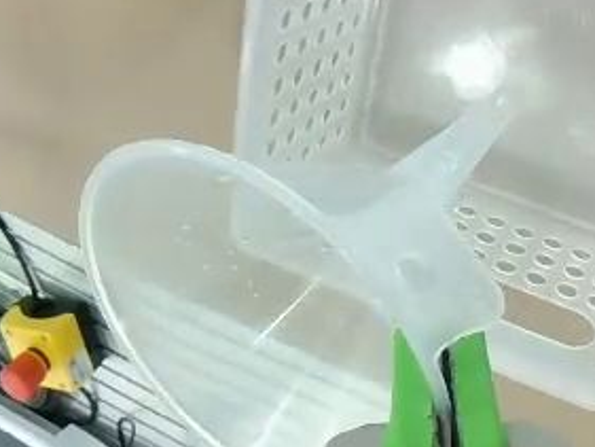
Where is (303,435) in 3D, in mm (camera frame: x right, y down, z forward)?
(1, 54, 192)

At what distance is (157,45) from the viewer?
14.18 inches

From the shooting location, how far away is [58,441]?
2.711 feet

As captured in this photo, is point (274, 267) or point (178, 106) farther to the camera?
point (178, 106)

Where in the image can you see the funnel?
(284, 265)

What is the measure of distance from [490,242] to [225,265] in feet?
0.437

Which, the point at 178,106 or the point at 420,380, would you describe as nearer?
the point at 420,380

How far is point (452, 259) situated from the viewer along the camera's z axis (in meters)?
0.151

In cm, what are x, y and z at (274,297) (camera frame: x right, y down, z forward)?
(-0.6, 1.9, 19.3)

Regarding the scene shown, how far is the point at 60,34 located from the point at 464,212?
23.6 centimetres

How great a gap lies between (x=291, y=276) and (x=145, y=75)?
215 millimetres

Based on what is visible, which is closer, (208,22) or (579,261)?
(579,261)

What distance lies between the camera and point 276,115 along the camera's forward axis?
0.263m

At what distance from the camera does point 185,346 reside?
0.637ft

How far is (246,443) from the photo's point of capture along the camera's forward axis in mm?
194

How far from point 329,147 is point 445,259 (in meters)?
0.160

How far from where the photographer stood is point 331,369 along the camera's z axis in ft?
0.628

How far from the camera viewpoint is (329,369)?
0.628 feet
